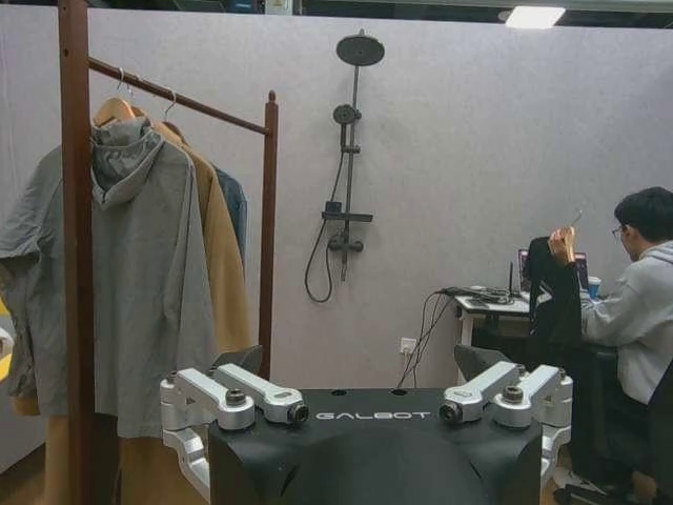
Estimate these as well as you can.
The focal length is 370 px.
**depth of pixel x=471, y=159
Answer in cm.**
About 209 cm

**Depth to pixel x=329, y=381, please. Answer in cm.**
About 221 cm

**does pixel x=83, y=285 sit closer to the lens than pixel x=406, y=215 does
Return a boolean.**
True

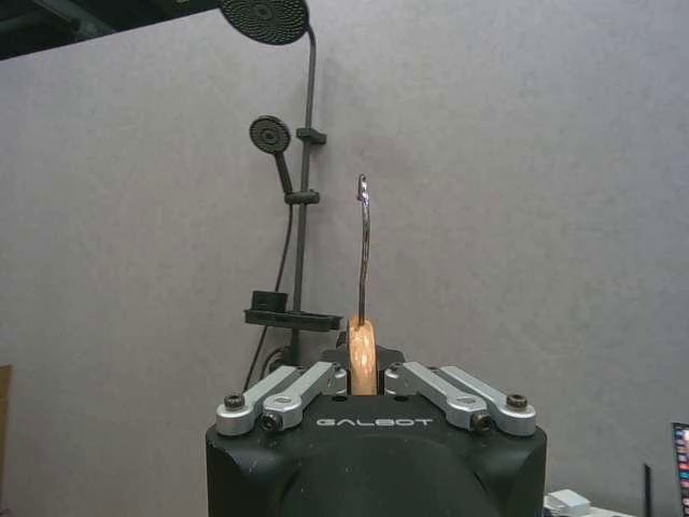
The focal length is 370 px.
**depth of pixel x=375, y=186
Answer in cm.**
About 111 cm

**Depth to pixel x=615, y=88, please. Answer in cm.**
About 93 cm

**does pixel x=455, y=329 sit closer to the lens than pixel x=23, y=327 does
Return a boolean.**
True

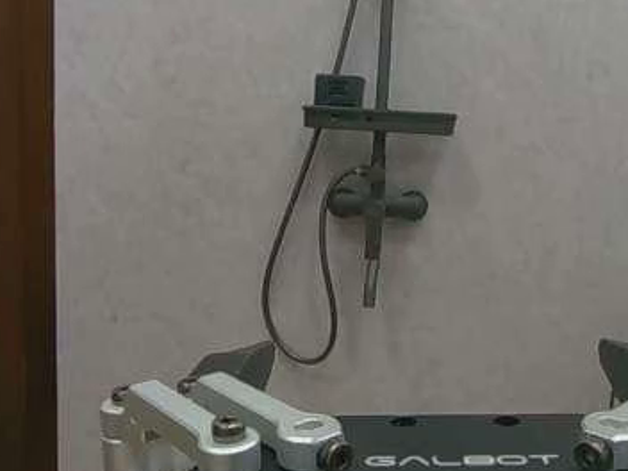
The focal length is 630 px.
**depth of pixel x=330, y=95
Answer in cm.**
About 115 cm

**Depth to pixel x=236, y=241, please. Answer in cm.**
About 132 cm

